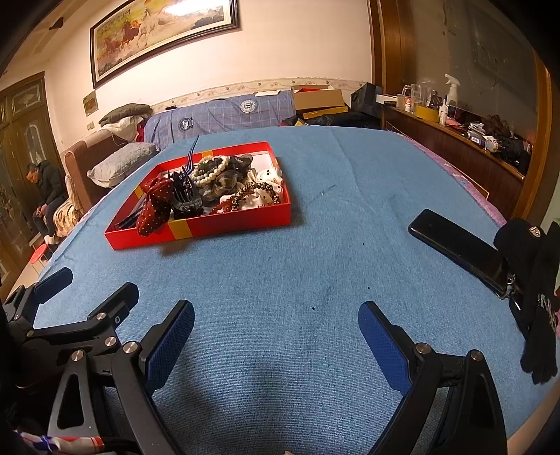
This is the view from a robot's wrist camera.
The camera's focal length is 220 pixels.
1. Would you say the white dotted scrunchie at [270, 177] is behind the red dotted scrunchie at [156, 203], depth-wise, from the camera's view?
Yes.
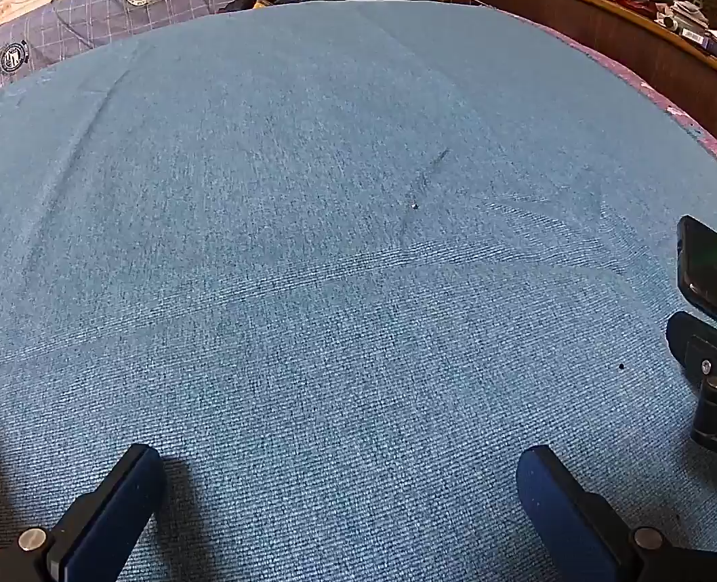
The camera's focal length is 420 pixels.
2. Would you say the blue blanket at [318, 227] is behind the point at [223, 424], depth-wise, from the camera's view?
Yes.
